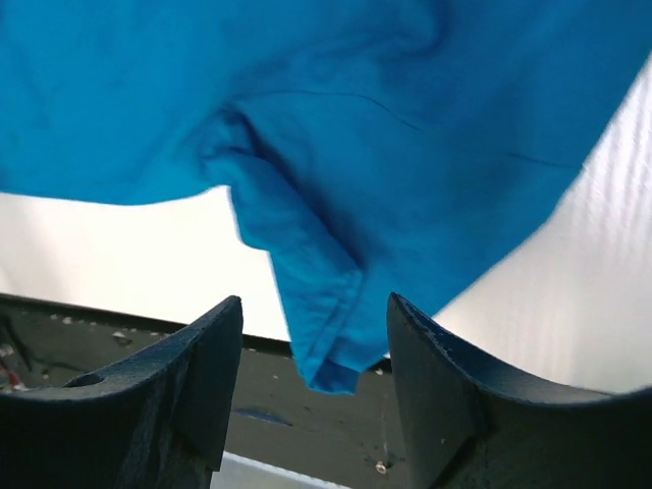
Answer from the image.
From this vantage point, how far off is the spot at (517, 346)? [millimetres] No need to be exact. 188 mm
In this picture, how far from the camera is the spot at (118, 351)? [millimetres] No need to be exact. 338 mm
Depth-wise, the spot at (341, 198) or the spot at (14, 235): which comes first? The spot at (341, 198)
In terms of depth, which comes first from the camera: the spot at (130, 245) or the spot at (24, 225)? The spot at (130, 245)
